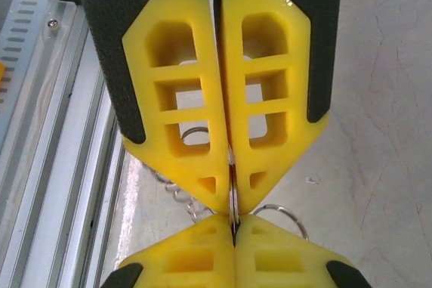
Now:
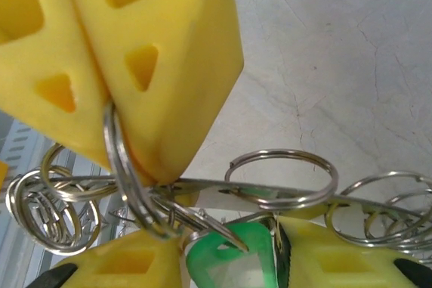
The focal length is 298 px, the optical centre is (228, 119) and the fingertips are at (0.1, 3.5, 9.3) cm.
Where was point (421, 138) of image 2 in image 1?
[392, 131]
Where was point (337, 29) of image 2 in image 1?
[355, 6]
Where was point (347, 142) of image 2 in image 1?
[332, 120]
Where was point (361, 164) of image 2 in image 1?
[338, 142]
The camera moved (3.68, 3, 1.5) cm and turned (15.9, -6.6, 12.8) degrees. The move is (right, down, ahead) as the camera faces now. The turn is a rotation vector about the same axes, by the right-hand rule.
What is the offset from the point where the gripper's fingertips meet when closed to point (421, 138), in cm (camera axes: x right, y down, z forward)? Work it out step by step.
Match in image 1: (392, 131)
Lens distortion: small
Corrected for the turn = (392, 131) rotated by (-15.9, 6.6, -12.8) degrees = (455, 174)
Parallax in y = 174 − 138 = 36 px
Pixels from centre = 174 − 119 = 55 px
Depth = (focal length × move down − pixels from centre × move ahead) / parallax = (298 × 3 − 55 × 1.5) / 36 = (894 − 82.5) / 36 = 811.5 / 36 = 22.5 cm
Right of the camera ≈ 14.7 cm
Down from the camera ≈ 1.5 cm
Offset = (right, down, depth) − fingertips = (14.7, 1.5, 22.5) − (0.1, 3.5, 9.3) = (14.6, -2.0, 13.2) cm
Would closing now pinch that exact spot? no
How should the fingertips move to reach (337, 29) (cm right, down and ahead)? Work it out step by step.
Match in image 1: (355, 6)
Lens distortion: small
Corrected for the turn = (355, 6) rotated by (-15.9, 6.6, -12.8) degrees = (367, 62)
Parallax in y = 62 − 29 = 33 px
Pixels from centre = 62 − 119 = -57 px
Depth = (focal length × move down − pixels from centre × move ahead) / parallax = (298 × 3 − (-57) × 1.5) / 33 = (894 − (-85.5)) / 33 = 979.5 / 33 = 29.7 cm
Right of the camera ≈ 11.0 cm
Down from the camera ≈ -9.1 cm
Offset = (right, down, depth) − fingertips = (11.0, -9.1, 29.7) − (0.1, 3.5, 9.3) = (10.9, -12.6, 20.4) cm
Would closing now pinch that exact spot? no
